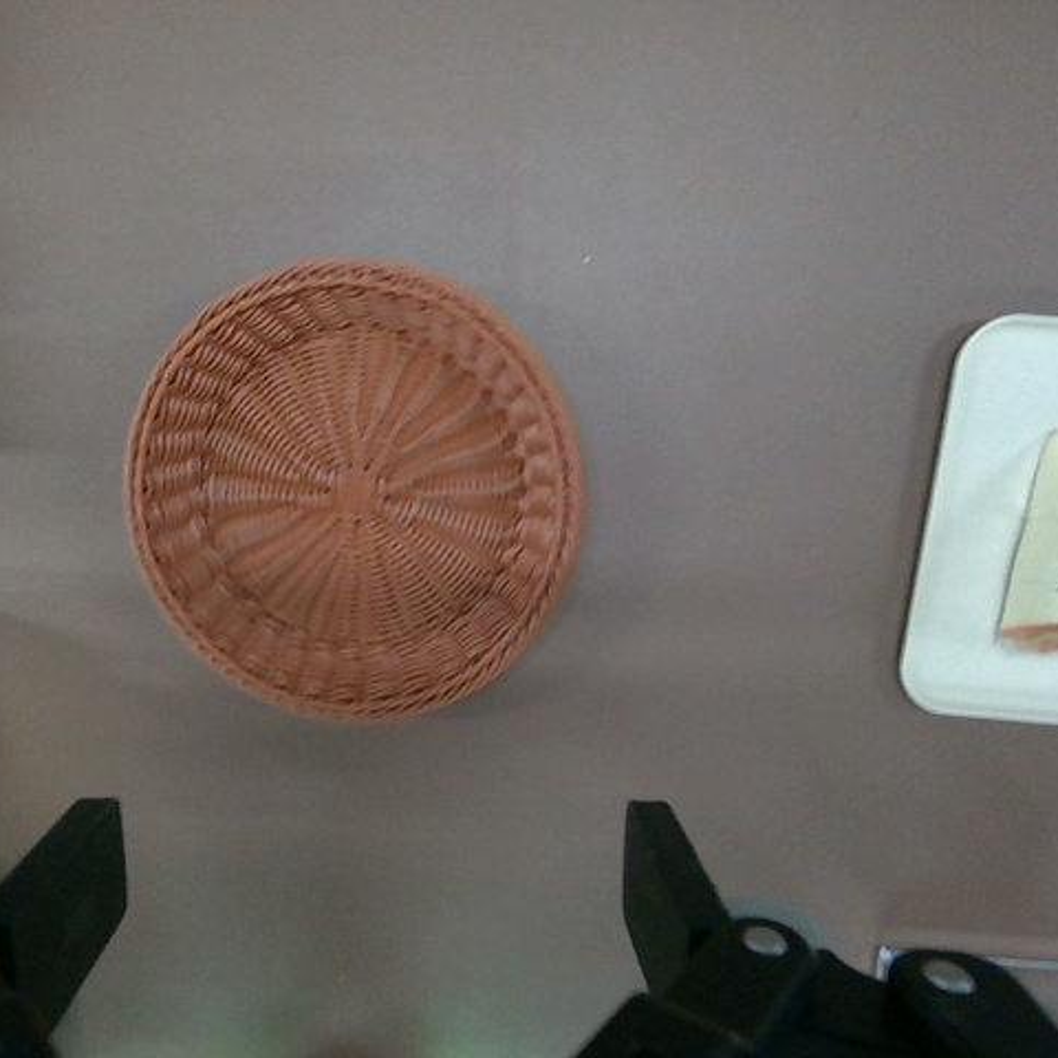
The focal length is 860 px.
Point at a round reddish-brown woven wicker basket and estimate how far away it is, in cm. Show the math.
Location: (358, 497)
Edges: (354, 261), (354, 719)
Size in pixels = 719 - 261 = 458 px
Actual size: about 29.2 cm
Distance = focal length * actual size / size in pixels = 860 * 29.2 / 458 = 54.8 cm
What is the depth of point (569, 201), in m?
0.548
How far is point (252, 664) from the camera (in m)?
0.577
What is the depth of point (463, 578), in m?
0.585
